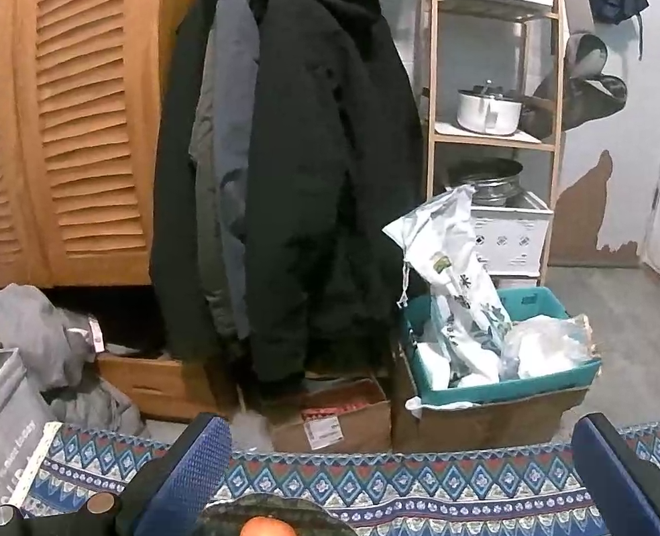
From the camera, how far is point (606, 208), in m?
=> 1.590 meters.
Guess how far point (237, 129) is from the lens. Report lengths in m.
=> 0.611 meters.
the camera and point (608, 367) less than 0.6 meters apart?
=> No.
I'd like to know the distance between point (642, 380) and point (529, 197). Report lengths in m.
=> 0.757 meters.
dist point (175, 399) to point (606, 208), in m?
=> 1.890 meters.
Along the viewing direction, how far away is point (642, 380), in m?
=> 1.013 meters.
